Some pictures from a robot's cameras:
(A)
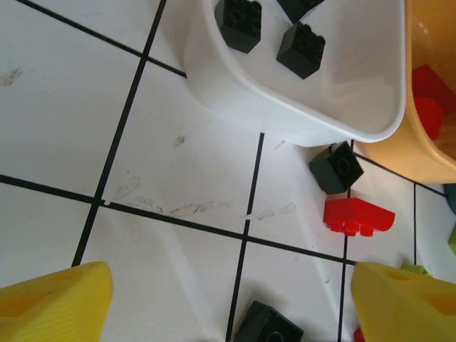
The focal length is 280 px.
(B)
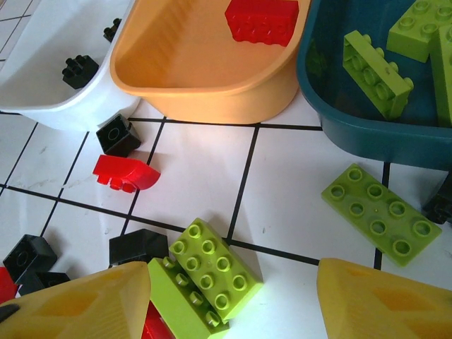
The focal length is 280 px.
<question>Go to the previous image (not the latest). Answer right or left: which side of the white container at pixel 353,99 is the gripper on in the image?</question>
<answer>Left.</answer>
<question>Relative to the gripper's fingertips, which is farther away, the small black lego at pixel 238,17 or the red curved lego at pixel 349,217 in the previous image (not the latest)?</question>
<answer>The small black lego.</answer>
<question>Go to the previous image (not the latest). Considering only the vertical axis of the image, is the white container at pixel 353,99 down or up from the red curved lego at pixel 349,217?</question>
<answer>Up.</answer>
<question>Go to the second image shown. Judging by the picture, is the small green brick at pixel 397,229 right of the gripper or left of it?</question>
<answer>Right.</answer>
